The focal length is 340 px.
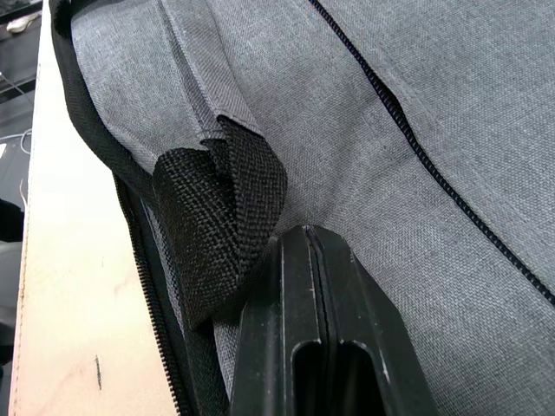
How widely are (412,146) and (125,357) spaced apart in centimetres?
11.8

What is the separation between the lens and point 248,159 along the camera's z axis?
7.9cm

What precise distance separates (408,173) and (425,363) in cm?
4.9

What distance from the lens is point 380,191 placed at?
0.317ft

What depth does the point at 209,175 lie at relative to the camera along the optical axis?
0.078 meters

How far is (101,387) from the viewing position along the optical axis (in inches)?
4.58

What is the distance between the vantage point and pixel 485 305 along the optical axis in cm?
7.8

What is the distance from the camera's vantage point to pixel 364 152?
0.329 ft

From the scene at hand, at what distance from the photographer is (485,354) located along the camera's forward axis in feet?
0.245

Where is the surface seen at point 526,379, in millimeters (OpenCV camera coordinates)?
(53, 37, 71)

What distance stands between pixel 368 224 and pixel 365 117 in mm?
32

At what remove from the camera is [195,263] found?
0.072 metres

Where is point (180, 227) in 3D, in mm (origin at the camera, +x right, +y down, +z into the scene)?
(-21, 5, 75)

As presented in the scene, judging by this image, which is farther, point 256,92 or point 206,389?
point 256,92

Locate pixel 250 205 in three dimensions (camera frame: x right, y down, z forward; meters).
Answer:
(-0.006, 0.000, 0.073)

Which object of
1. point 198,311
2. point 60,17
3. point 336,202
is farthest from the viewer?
point 60,17

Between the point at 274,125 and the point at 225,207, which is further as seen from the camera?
the point at 274,125

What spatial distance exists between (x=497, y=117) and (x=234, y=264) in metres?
0.084

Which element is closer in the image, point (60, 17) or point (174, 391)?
point (174, 391)

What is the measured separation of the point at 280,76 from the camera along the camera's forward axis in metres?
0.112

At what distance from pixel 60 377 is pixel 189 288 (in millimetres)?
87

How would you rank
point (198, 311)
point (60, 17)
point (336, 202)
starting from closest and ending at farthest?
point (198, 311) < point (336, 202) < point (60, 17)

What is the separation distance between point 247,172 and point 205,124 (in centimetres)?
2.2
